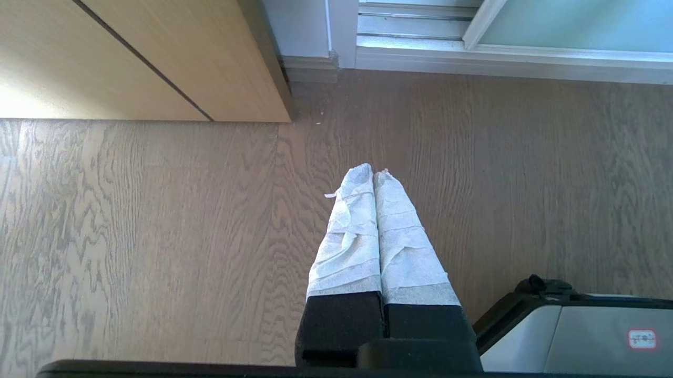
In camera coordinates, the spot at x=411, y=144 has a depth of 0.691 m.
The distance from the floor located at x=158, y=237 to the spot at x=106, y=148 is 0.207 m.
Relative to the camera, the spot at x=194, y=230 sits at a depth of 0.653 m.
From where the picture was taken, the floor located at x=158, y=237 is about 0.651 m away.
Seen from the camera, the spot at x=370, y=28 lies at a depth of 0.647 m.
Along the camera's viewing axis, the spot at x=72, y=23 is 0.365 m out.
A straight line from the spot at x=411, y=144 to the spot at x=183, y=302 would be 0.534 m long.
